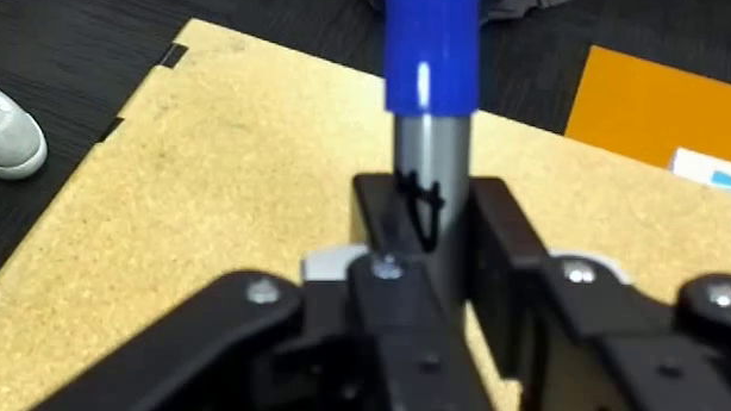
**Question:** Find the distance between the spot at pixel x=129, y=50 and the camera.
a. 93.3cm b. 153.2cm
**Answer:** b

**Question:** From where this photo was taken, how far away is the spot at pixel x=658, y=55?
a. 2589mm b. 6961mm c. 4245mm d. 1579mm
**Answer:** d

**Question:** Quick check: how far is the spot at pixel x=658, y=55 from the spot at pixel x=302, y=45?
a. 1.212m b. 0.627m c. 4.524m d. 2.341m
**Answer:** b

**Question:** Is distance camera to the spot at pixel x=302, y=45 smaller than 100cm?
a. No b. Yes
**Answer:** a

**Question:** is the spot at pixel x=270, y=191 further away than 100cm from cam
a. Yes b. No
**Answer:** b

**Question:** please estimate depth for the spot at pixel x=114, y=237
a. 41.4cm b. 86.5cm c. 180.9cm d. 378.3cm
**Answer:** a

